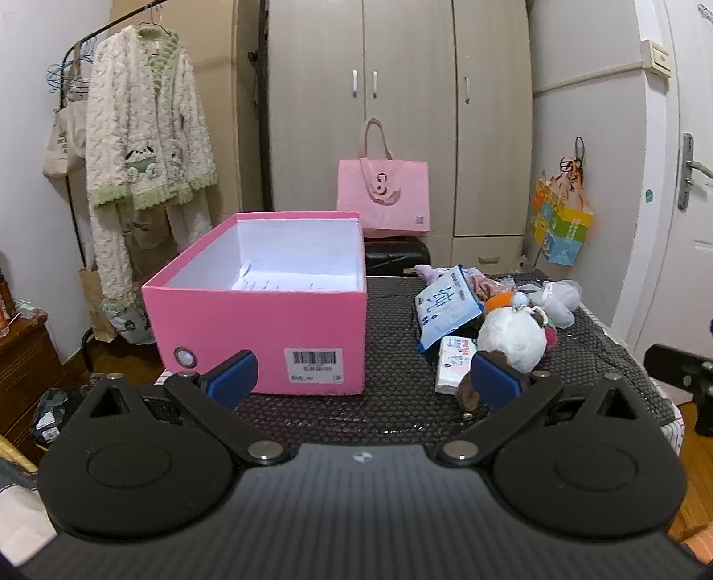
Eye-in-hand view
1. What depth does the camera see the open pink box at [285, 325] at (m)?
0.267
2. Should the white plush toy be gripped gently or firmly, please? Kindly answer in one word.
Gently
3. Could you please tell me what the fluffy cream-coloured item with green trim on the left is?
It is a fluffy garment hanging from a clothes rack.
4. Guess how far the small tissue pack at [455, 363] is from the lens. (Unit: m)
0.312
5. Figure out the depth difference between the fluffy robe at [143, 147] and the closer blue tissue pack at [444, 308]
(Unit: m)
0.434
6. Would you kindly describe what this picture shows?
A gripper faces a dark-covered surface in a room, with an open pink box on the left, a pile of assorted items on the right, and wardrobes and hanging clothes behind.
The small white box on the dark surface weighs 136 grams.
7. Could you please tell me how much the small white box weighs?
136 grams
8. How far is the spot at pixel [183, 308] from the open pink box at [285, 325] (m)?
0.094
